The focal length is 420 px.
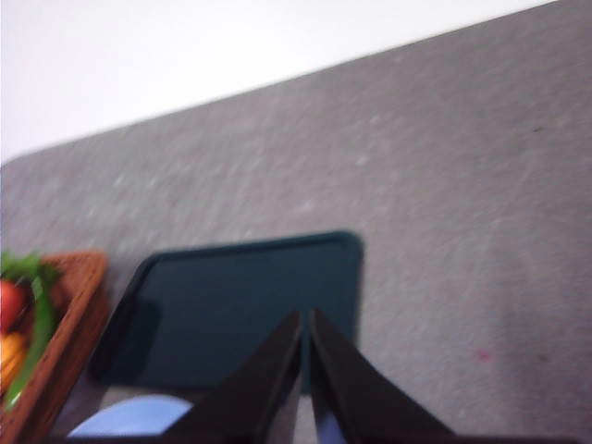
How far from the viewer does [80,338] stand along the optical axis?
15.95 inches

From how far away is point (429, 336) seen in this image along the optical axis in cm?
32.2

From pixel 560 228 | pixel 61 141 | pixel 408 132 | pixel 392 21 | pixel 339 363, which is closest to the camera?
pixel 339 363

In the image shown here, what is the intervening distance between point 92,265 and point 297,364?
0.401 m

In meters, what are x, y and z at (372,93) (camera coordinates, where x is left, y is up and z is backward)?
(-0.096, 0.179, -0.591)

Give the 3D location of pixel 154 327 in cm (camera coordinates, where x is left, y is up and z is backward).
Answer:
(14.9, -10.6, -41.8)

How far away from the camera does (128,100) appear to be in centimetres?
78.6

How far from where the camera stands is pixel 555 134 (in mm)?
418

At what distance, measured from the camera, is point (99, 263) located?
430 millimetres

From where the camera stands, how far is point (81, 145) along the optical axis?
2.731 feet

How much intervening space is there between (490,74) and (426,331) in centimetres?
36.0

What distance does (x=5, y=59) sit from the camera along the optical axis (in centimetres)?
75.3

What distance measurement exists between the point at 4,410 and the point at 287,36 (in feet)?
1.960

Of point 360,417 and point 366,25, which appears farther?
point 366,25

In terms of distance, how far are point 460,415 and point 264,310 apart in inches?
7.11

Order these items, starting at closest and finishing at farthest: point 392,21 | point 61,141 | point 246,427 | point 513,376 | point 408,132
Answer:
point 246,427 → point 513,376 → point 408,132 → point 392,21 → point 61,141

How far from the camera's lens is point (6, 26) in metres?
0.704

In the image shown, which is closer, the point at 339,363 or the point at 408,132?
the point at 339,363

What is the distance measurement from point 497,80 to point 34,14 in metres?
0.719

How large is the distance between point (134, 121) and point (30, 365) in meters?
0.544

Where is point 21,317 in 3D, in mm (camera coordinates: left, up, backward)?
(319, -109, -474)

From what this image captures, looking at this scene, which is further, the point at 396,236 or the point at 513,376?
the point at 396,236

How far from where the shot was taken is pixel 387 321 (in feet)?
1.124
